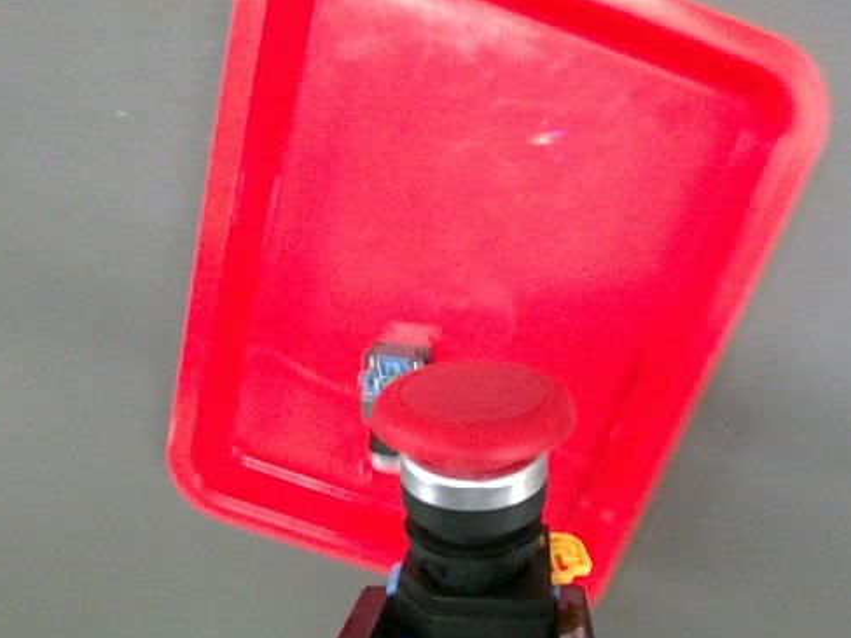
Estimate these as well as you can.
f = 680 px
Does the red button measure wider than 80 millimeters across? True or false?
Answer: False.
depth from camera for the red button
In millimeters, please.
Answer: 128 millimeters.
